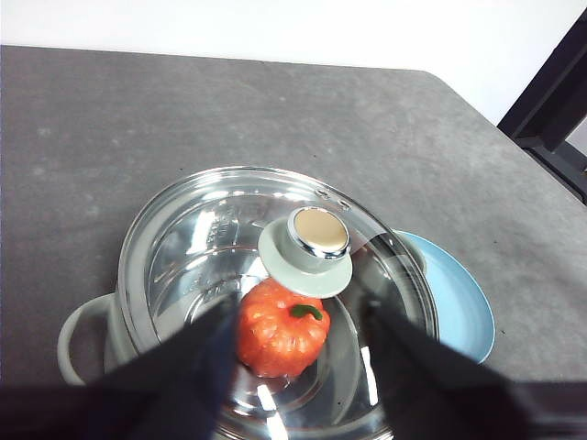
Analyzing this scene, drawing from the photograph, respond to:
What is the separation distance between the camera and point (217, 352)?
0.106m

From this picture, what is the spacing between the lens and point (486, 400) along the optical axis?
0.062m

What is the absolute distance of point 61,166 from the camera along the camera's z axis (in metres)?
0.489

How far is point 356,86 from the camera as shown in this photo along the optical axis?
0.927m

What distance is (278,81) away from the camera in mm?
818

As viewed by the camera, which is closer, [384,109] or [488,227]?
[488,227]

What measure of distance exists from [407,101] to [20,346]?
0.869m

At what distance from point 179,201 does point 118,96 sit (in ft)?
1.210

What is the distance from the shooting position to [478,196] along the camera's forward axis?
30.28 inches

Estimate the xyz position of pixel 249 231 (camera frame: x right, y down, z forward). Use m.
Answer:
(-0.048, 0.010, 0.392)

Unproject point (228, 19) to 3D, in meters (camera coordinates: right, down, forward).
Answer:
(-0.129, -0.361, 0.752)

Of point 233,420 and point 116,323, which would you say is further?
point 116,323

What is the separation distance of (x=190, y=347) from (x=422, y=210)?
63.0 cm

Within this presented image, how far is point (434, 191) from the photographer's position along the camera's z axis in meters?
0.733

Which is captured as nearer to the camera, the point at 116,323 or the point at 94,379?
the point at 116,323

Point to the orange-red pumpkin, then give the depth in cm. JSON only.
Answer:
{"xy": [279, 327], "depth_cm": 31.9}

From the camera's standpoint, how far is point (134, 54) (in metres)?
0.704

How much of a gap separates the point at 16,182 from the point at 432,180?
625mm
